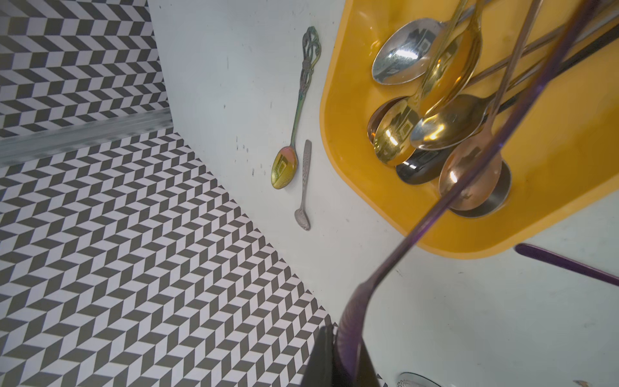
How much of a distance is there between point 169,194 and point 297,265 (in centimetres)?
34.3

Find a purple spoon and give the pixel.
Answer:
(419,227)

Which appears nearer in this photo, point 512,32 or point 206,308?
point 512,32

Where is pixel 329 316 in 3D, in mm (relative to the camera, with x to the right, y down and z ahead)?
(0, 244, 522)

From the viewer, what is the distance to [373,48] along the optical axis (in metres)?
0.17

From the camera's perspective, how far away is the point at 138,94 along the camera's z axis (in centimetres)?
57.3

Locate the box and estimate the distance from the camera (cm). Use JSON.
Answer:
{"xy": [334, 134], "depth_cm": 20.1}

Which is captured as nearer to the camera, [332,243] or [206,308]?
[332,243]

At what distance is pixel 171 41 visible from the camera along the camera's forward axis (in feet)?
1.40

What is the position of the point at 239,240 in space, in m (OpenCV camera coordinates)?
(-0.216, 0.075, 0.525)

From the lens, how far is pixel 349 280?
40.8 centimetres

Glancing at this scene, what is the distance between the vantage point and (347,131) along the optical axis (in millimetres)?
207

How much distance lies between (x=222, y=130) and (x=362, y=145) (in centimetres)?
36.4

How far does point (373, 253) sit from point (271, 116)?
25.4 cm

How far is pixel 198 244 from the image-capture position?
0.49 meters

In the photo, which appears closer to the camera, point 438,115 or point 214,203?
point 438,115

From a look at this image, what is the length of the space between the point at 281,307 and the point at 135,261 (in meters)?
0.30

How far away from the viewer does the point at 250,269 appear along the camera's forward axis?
50.3 centimetres

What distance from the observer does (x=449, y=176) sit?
16.9 centimetres
